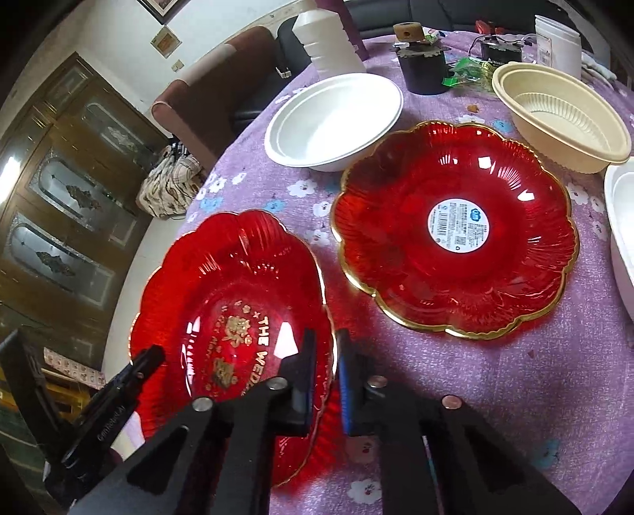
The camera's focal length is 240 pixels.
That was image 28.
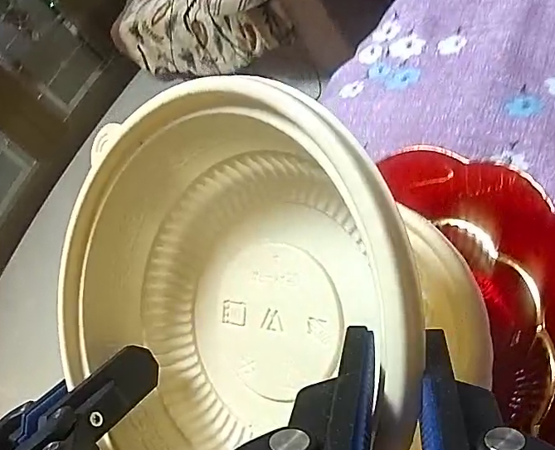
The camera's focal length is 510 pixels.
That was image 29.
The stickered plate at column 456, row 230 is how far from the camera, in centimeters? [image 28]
14.4
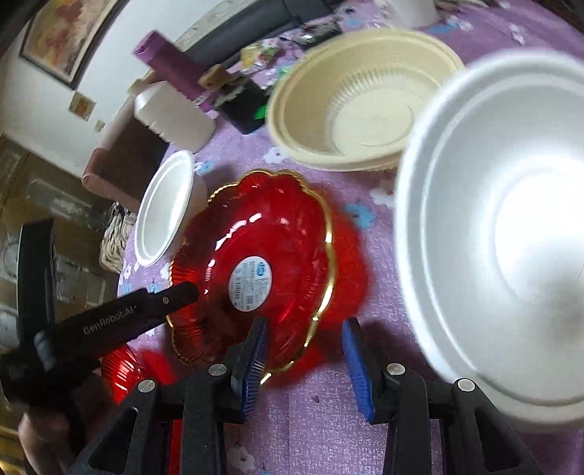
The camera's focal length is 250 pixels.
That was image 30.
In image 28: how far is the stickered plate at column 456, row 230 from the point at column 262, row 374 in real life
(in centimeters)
16.3
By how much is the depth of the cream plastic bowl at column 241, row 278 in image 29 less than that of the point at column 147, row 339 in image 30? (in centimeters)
3.9
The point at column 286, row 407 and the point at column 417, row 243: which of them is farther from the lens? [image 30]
point at column 286, row 407
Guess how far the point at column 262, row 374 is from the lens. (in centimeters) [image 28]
15.5
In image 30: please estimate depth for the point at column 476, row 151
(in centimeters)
9.2
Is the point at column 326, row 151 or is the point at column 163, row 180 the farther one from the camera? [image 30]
point at column 163, row 180
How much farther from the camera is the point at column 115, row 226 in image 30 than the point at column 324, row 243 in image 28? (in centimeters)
170.0
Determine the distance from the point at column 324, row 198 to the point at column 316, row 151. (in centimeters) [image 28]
6.0
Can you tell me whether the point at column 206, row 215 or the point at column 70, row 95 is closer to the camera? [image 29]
point at column 206, row 215
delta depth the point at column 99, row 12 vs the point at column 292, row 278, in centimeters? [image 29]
271.5
